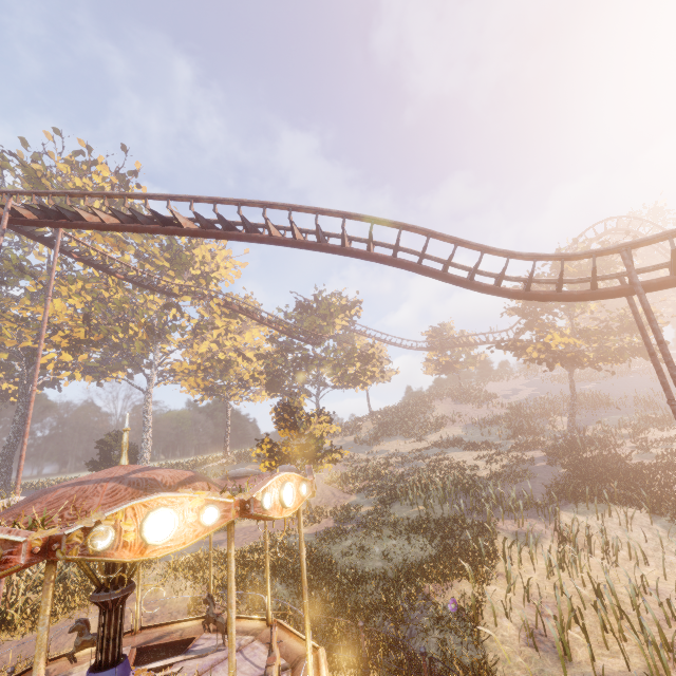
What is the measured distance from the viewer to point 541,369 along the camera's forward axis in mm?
60812

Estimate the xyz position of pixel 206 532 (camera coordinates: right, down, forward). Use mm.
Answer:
(-1643, 2435, 4223)

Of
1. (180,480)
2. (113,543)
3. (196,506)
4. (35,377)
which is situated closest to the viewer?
(113,543)

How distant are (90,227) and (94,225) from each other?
273 millimetres

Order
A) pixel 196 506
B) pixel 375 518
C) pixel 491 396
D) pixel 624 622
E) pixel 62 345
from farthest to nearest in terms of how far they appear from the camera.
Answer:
pixel 491 396
pixel 62 345
pixel 375 518
pixel 624 622
pixel 196 506

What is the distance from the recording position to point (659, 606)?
8.99m

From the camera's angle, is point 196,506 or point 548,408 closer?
point 196,506

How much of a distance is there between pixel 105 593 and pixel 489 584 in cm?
1065

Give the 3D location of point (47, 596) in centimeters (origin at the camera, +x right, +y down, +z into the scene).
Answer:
(-297, 264, 345)

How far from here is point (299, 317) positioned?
3784 cm

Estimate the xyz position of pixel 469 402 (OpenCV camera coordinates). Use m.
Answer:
(17.92, 8.85, 46.06)

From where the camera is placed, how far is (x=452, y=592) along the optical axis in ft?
34.8

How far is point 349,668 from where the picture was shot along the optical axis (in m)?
9.30

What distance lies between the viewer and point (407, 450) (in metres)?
35.5

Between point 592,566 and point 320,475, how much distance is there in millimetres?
22020

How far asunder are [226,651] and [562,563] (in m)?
12.6

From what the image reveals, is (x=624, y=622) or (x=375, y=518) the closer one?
(x=624, y=622)

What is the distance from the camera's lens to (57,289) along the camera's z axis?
35.9 m

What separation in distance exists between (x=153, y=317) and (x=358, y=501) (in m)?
36.3

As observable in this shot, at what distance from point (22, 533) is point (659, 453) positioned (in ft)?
98.7

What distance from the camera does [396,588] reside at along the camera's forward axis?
12.1 metres

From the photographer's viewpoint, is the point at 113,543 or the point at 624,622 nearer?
the point at 113,543

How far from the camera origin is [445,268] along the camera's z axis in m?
11.3
